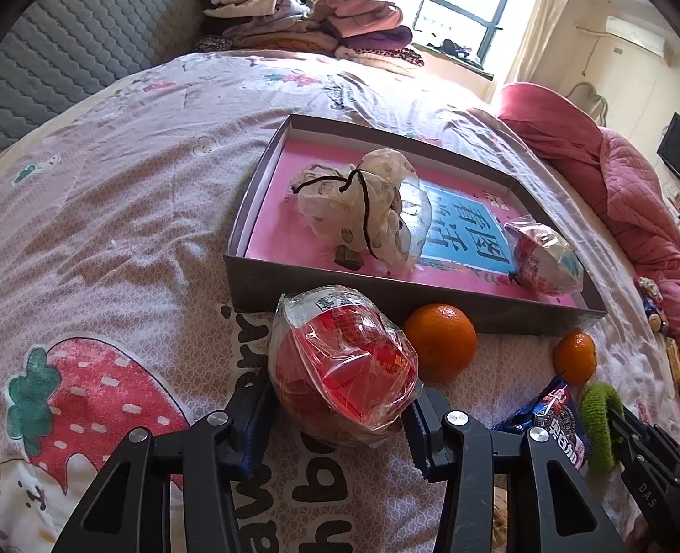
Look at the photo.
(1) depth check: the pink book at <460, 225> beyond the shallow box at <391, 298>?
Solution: yes
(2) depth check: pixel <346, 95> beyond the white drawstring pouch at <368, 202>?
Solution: yes
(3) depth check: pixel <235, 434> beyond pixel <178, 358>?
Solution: no
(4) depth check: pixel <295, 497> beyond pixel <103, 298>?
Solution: no
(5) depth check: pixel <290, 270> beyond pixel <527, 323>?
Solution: no
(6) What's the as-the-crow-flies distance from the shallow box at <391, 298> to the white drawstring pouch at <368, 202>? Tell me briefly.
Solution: The distance is about 0.055 m.
